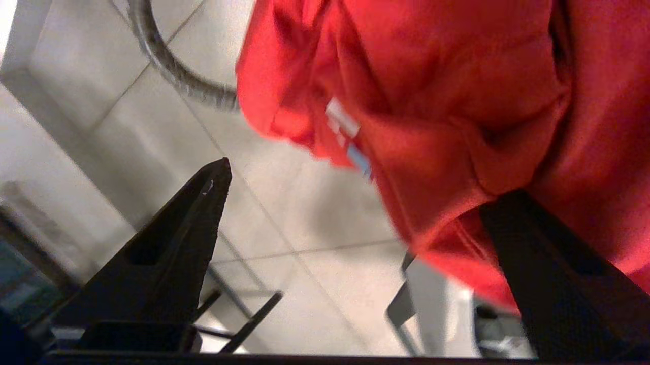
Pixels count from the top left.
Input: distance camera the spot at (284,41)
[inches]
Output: 6 in
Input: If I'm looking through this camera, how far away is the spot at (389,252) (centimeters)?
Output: 74 cm
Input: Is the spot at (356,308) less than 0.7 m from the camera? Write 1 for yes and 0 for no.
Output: 0
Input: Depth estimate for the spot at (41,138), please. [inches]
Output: 42 in
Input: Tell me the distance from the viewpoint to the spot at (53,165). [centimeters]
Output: 109 cm
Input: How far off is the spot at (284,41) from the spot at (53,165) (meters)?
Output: 1.29 m
